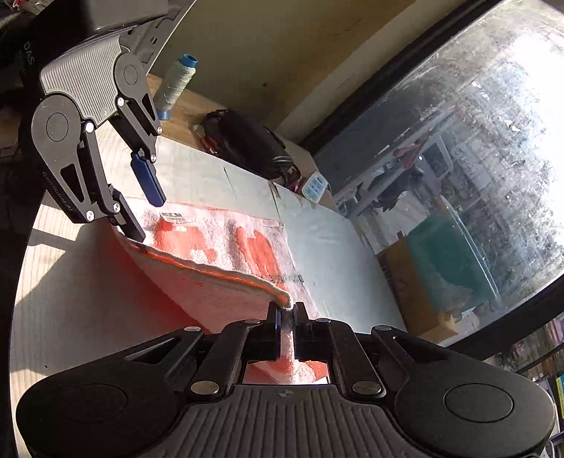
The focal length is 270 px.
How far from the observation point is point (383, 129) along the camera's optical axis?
0.75m

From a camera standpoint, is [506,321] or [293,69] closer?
[506,321]

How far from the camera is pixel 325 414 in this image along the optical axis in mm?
46

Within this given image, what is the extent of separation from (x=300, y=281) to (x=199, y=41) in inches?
28.26

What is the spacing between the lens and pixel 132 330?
0.19 meters

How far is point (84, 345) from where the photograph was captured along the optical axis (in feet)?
0.50

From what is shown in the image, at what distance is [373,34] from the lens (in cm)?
62.5

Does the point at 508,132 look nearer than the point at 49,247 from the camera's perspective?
No

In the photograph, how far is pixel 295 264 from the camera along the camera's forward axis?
1.315 ft

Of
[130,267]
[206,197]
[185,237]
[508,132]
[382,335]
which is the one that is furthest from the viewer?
[508,132]

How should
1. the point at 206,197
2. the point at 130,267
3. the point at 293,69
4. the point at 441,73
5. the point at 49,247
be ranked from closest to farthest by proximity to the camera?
the point at 49,247
the point at 130,267
the point at 206,197
the point at 441,73
the point at 293,69

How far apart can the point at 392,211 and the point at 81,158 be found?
0.71 meters

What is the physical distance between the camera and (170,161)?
1.136ft

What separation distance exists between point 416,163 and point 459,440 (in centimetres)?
74.7

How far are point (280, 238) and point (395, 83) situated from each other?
26.53 inches

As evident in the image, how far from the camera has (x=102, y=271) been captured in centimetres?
20.1

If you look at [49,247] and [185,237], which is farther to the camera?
[185,237]

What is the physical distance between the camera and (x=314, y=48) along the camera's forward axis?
2.426 ft

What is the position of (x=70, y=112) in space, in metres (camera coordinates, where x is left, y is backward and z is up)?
(0.129, -0.120, 0.073)

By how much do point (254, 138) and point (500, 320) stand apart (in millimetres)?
643

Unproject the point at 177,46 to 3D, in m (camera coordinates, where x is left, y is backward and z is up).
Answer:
(0.302, -0.624, 0.530)

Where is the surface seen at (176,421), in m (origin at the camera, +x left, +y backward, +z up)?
(0.021, -0.042, -0.038)

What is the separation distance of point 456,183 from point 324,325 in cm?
65.1
